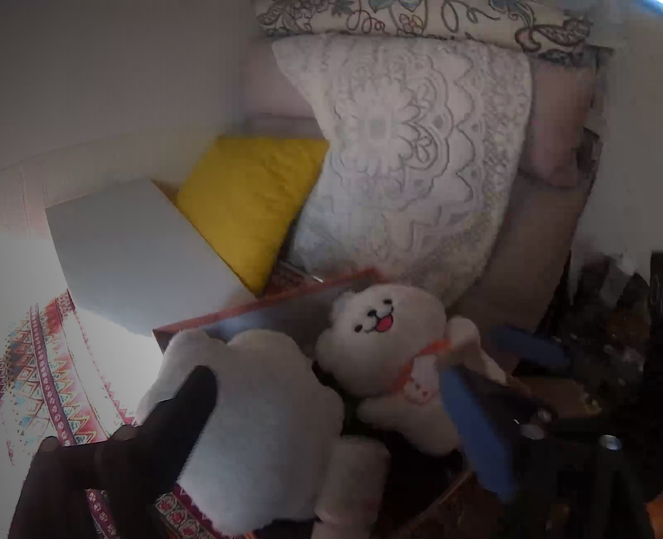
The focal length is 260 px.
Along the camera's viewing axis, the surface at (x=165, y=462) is 55 mm out.
